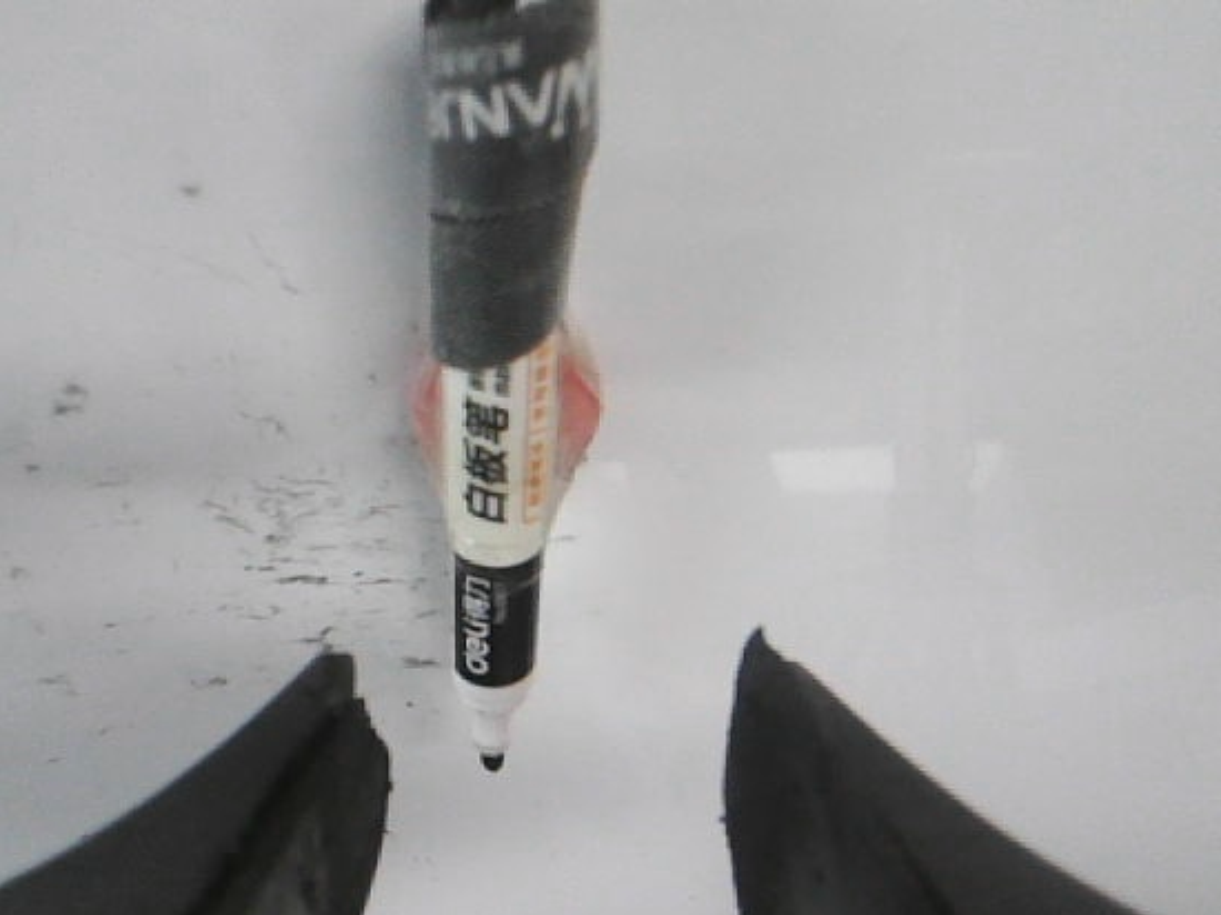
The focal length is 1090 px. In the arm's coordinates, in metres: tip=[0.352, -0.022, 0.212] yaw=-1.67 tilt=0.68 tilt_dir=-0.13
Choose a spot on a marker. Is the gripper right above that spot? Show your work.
Marker: pixel (511, 65)
Going straight down, the gripper lands at: (527, 830)
Offset right in the image ≈ -0.008 m
Offset up in the image ≈ 0.074 m
Image right, in the arm's axes = (cos(yaw), sin(yaw)) = (cos(-1.67), sin(-1.67)) = (-0.099, -0.995)
Image up, in the arm's axes = (-sin(yaw), cos(yaw)) = (0.995, -0.099)
Move = offset right × image right + offset up × image up = -0.008 × (-0.099, -0.995) + 0.074 × (0.995, -0.099) = (0.074, 0.001) m
New position = tip + move = (0.352, -0.022) + (0.074, 0.001) = (0.426, -0.021) m
Distance to move = √(0.074² + 0.001²) = 0.074 m
Lined up (within 0.02 m)? 0.074 ≥ 0.02, so no
